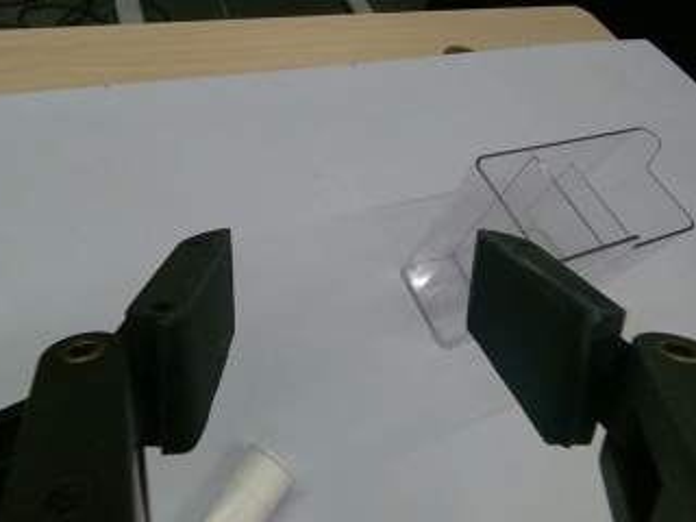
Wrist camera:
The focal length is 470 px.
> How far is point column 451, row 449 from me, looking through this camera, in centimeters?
roughly 25.3 centimeters
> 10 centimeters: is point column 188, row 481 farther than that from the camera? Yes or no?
yes
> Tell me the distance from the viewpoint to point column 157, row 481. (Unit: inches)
roughly 8.2 inches
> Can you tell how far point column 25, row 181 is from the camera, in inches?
roughly 10.4 inches
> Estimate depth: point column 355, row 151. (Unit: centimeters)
roughly 34.8 centimeters
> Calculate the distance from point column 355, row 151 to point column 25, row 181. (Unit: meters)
roughly 0.215 meters
